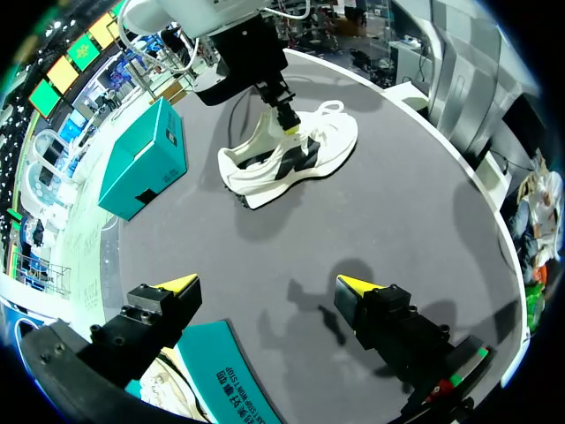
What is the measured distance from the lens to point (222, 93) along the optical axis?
174 mm

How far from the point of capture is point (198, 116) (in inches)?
23.97

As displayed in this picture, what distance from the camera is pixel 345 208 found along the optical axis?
0.321 m

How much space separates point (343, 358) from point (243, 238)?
0.289 m

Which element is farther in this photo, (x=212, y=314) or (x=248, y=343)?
(x=212, y=314)

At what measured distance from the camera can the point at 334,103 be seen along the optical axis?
419mm

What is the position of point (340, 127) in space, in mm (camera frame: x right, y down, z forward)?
(123, -157, 314)

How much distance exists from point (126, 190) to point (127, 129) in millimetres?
366

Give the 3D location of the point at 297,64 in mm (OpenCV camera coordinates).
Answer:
(94, -612, 600)

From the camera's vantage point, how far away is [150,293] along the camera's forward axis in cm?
6.5

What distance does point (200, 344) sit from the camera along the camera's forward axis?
258 mm

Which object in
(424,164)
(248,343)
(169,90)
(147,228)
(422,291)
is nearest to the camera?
(422,291)

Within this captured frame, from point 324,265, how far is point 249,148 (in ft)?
0.802

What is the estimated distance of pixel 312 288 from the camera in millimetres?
283

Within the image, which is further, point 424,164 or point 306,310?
point 424,164

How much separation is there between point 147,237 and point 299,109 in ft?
1.822

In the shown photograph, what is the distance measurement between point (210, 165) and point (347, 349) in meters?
0.508

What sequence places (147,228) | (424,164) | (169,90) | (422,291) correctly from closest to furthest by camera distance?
(422,291) < (424,164) < (147,228) < (169,90)

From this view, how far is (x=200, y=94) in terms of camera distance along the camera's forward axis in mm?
174

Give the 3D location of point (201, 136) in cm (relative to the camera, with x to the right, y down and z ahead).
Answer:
(-23.7, -23.8, 53.6)

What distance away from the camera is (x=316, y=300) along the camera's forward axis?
27.3 centimetres

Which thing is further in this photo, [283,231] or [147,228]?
[147,228]

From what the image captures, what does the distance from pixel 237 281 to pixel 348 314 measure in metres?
0.267
